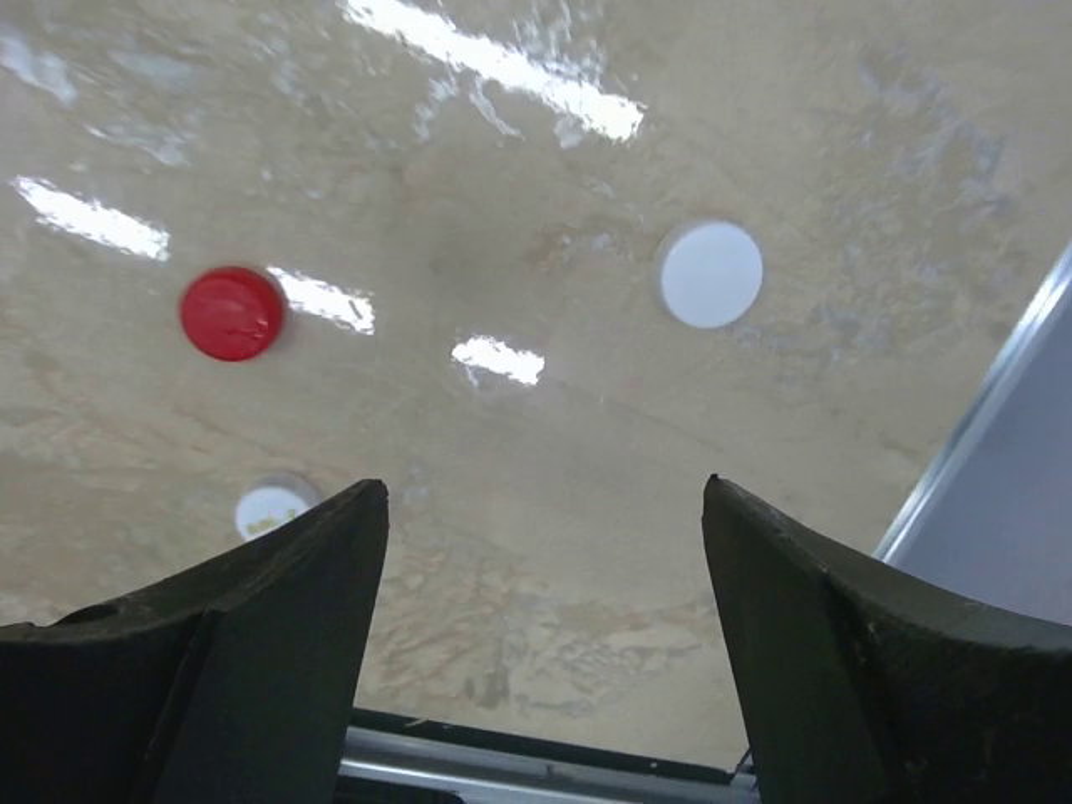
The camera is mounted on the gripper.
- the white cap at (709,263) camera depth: 0.236 m.
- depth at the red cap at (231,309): 0.221 m.
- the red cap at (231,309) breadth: 0.033 m.
